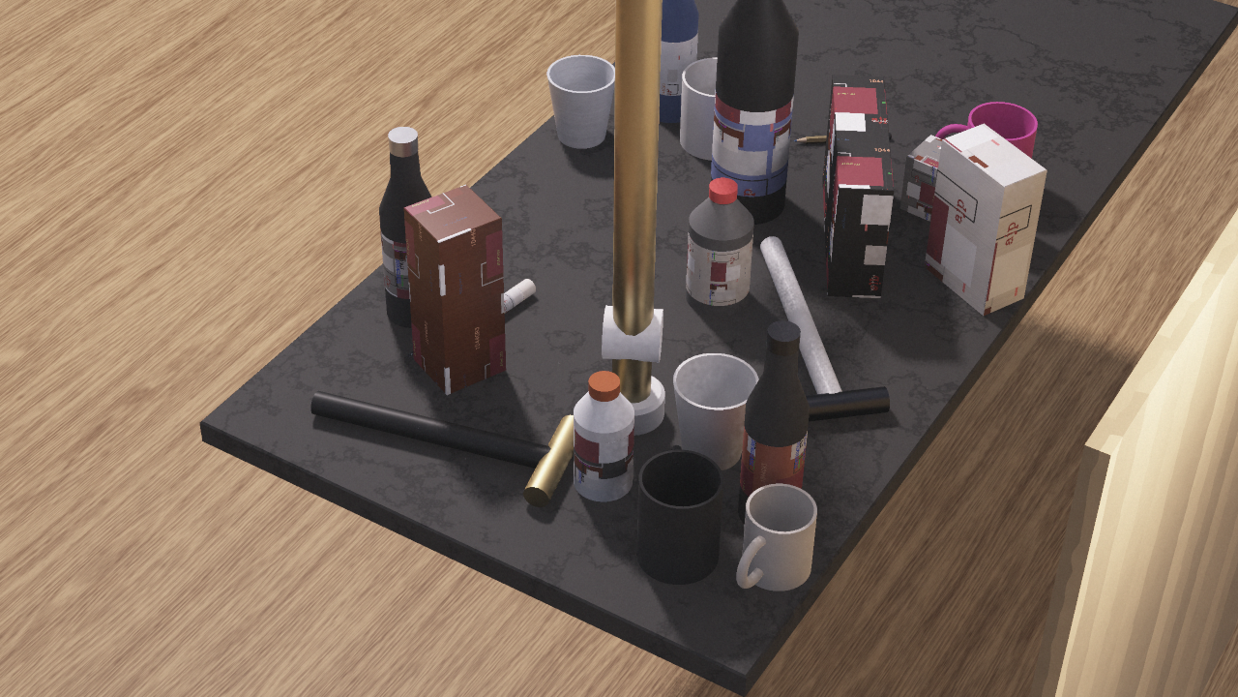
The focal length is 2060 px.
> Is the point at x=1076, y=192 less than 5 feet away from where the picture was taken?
nope
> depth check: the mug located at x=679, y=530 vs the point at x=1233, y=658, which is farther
the point at x=1233, y=658
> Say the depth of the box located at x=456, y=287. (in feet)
6.8 feet
